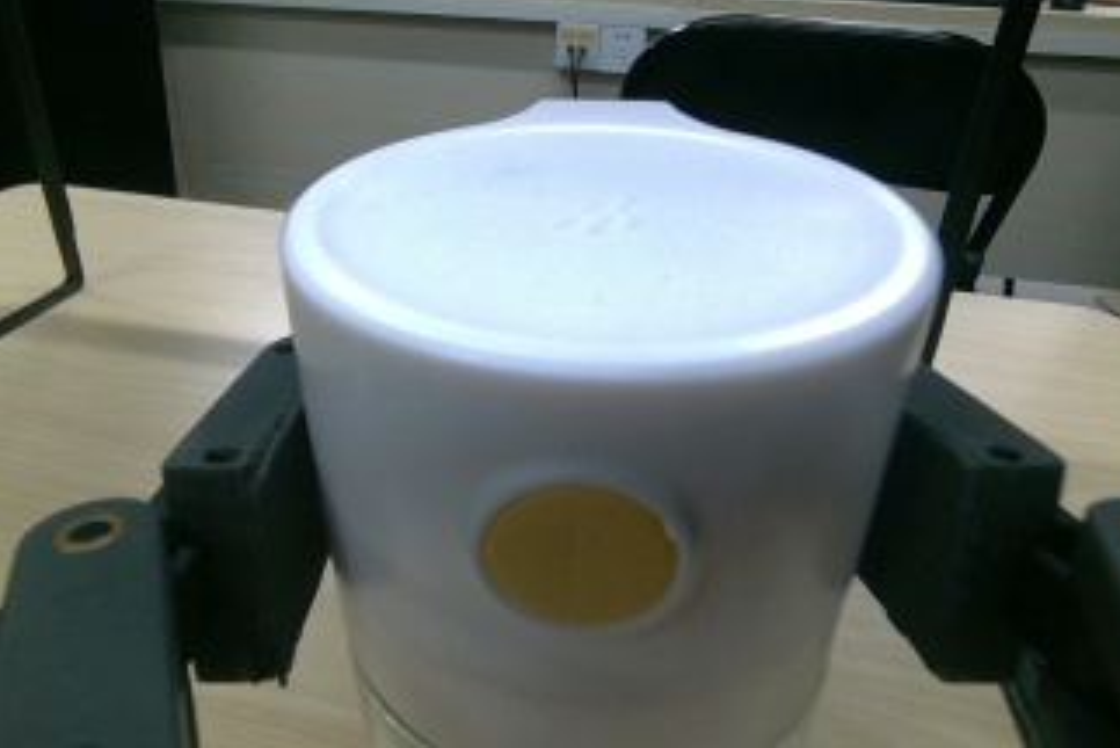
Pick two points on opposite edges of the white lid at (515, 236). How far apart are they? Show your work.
Actual size ≈ 5.9 cm
Endpoints: (283, 236), (930, 236)
Apparent size = 930 − 283 = 647 px
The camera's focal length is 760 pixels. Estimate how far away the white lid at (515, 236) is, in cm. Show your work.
Depth = focal length × actual size / apparent size = 760 × 5.9 / 647 = 6.9 cm
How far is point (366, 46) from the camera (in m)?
1.541
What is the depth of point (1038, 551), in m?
0.068
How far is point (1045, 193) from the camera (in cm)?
138.5
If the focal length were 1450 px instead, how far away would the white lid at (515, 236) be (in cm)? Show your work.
Depth = focal length × actual size / apparent size = 1450 × 5.9 / 647 = 13.2 cm
